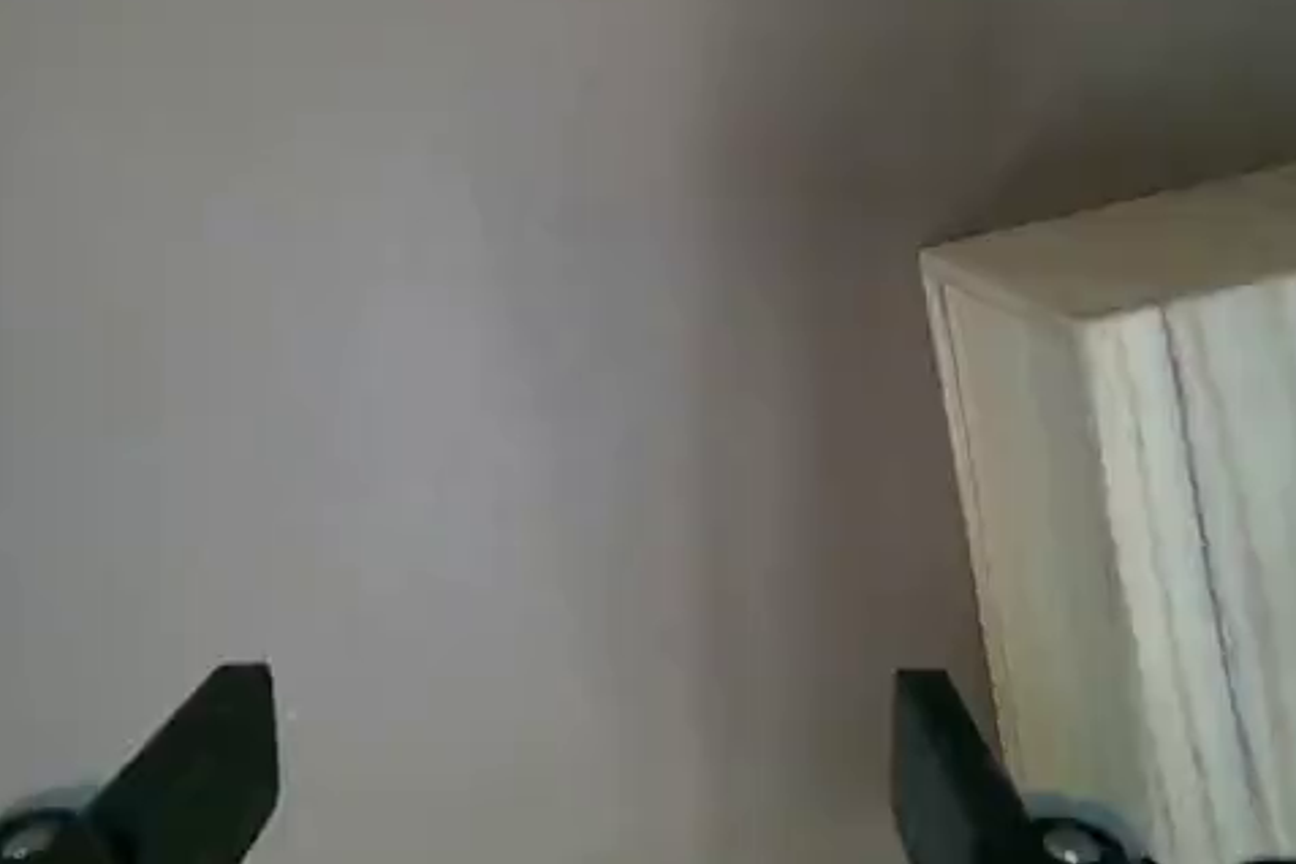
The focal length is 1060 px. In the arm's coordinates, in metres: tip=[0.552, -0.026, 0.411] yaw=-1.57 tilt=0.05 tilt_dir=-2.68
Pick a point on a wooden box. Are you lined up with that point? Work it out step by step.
Wooden box: pixel (1229, 395)
Where the gripper would land: (624, 305)
Gap right in the image: about 0.207 m
Gap up in the image: about -0.004 m
Image right, in the arm's axes = (cos(yaw), sin(yaw)) = (cos(-1.57), sin(-1.57)) = (0.001, -1.000)
Image up, in the arm's axes = (-sin(yaw), cos(yaw)) = (1.000, 0.001)
Move = gap right * image right + gap up * image up = 0.207 * (0.001, -1.000) + (-0.004) * (1.000, 0.001) = (-0.004, -0.207) m
Goal = tip + move = (0.552, -0.026) + (-0.004, -0.207) = (0.548, -0.233) m
Distance to move = sqrt((-0.004)^2 + (-0.207)^2) = 0.207 m
Lined up (within 0.02 m)? 0.207 >= 0.02, so no
